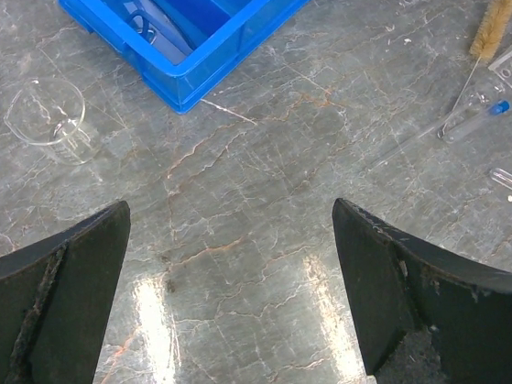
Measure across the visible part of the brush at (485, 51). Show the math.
Actual size ≈ 2.6 cm
Edge pixels: (471, 46), (493, 55)
Size in the image = √((493 − 471)² + (55 − 46)²) = 24 px
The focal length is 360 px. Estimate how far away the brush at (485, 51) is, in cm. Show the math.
Depth = focal length × actual size ÷ size in the image = 360 × 2.6 ÷ 24 = 39.0 cm
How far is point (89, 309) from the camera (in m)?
0.11
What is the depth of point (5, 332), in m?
0.07
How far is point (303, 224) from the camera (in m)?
0.34
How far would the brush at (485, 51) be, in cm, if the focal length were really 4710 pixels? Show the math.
Depth = focal length × actual size ÷ size in the image = 4710 × 2.6 ÷ 24 = 510.2 cm
